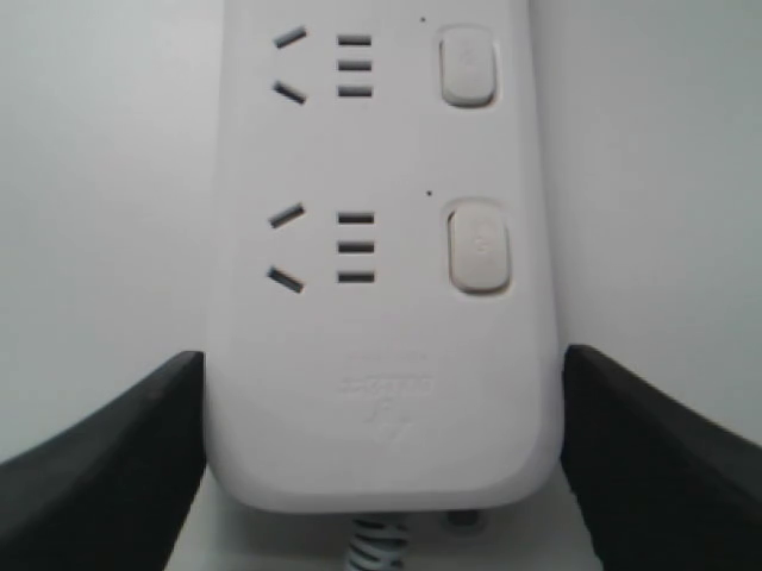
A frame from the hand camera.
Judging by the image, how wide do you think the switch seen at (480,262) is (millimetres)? Just about 11 millimetres.
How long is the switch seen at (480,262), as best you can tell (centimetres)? Maybe 1.7 centimetres.
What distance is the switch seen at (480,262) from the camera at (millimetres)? Looks like 108 millimetres.
